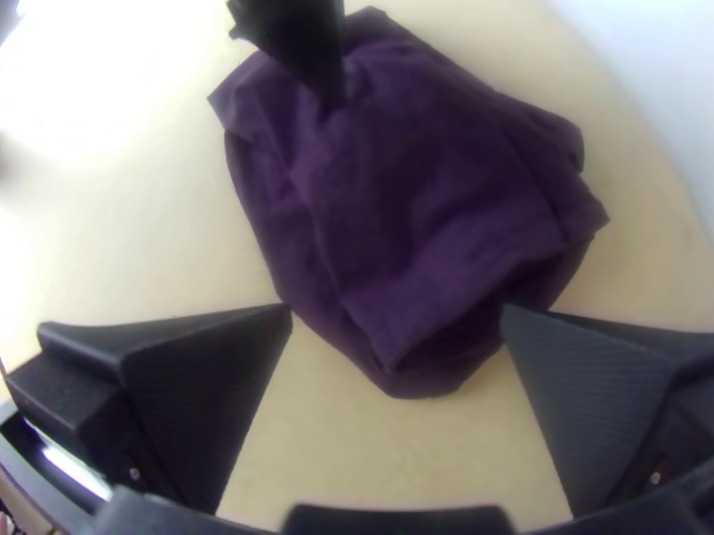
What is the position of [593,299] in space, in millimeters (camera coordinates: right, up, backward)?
(196, -33, -236)

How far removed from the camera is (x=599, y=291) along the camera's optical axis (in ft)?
0.776

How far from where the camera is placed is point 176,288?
22.7 centimetres

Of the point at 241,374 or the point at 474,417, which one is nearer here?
the point at 241,374

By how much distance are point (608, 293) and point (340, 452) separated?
0.254 m

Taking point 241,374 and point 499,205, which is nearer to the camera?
point 241,374

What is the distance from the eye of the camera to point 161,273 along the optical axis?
227mm

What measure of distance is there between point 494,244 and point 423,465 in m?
0.179

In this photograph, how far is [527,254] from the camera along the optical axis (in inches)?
5.99

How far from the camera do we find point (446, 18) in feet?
0.808

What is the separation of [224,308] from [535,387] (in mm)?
204

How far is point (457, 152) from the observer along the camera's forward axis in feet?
0.550

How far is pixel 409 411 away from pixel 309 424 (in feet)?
0.233

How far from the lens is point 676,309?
9.40 inches

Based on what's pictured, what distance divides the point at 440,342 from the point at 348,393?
0.096 metres

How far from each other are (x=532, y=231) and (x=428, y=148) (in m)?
0.070

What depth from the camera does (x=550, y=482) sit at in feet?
0.741

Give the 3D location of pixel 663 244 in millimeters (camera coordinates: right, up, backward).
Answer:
(310, 13, -242)

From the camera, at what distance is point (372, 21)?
0.195m

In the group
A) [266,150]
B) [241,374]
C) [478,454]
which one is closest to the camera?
[241,374]

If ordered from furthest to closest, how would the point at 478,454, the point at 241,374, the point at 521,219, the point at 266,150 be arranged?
the point at 478,454, the point at 266,150, the point at 521,219, the point at 241,374

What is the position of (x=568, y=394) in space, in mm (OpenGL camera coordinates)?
(47, -31, -64)

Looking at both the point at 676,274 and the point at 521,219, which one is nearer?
the point at 521,219
